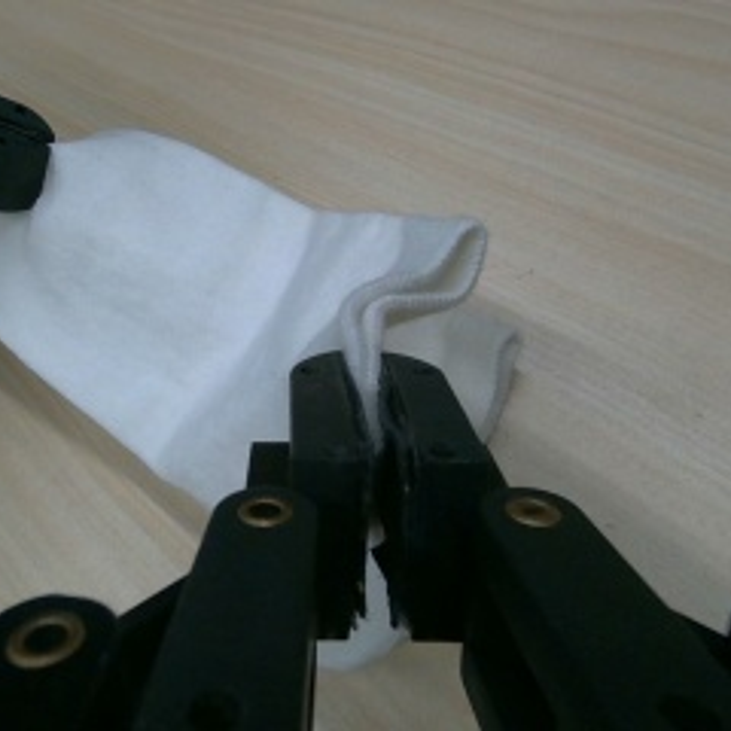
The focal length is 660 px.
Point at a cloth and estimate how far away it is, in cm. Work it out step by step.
Pixel: (172, 281)
Endpoints: (176, 483), (258, 180)
Apparent size = sqrt((258 - 176)**2 + (483 - 180)**2) = 314 px
Physical size ~ 8.1 cm
Distance from the camera = focal length * physical size / apparent size = 660 * 8.1 / 314 = 17.0 cm
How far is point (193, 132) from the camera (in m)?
0.244
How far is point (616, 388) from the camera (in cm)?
15.9
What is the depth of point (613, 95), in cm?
20.0
